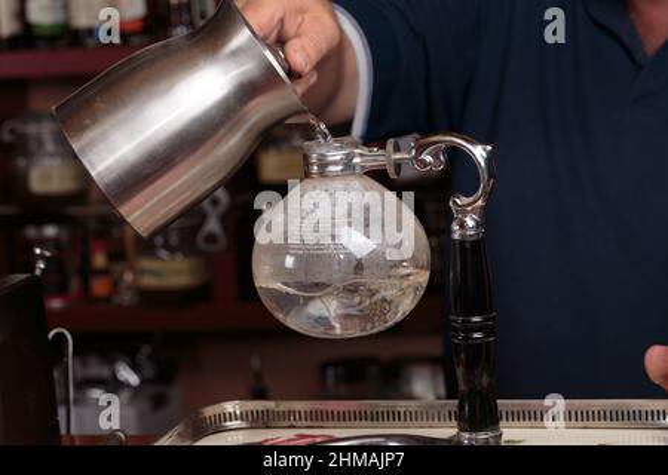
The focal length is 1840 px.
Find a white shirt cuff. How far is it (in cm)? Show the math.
Pixel: (362, 70)
Opposite edges: (348, 12), (362, 135)
Span in pixels = √((362 − 348)² + (135 − 12)²) = 124 px
Actual span ≈ 9.0 cm
Distance from the camera = focal length × actual span ÷ span in pixels = 1840 × 9.0 ÷ 124 = 133.5 cm
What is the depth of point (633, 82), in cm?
140.5
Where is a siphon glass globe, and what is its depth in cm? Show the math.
Pixel: (340, 257)
Opposite edges: (253, 257), (429, 257)
Span in pixels = 429 − 253 = 176 px
Actual span ≈ 10.1 cm
Distance from the camera = focal length × actual span ÷ span in pixels = 1840 × 10.1 ÷ 176 = 105.6 cm
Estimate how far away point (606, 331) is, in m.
1.401
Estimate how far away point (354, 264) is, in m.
1.043
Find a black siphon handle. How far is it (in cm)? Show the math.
Pixel: (474, 340)
Opposite edges: (466, 239), (480, 441)
Span in pixels = √((480 − 466)² + (441 − 239)²) = 202 px
Actual span ≈ 11.8 cm
Distance from the camera = focal length × actual span ÷ span in pixels = 1840 × 11.8 ÷ 202 = 107.5 cm
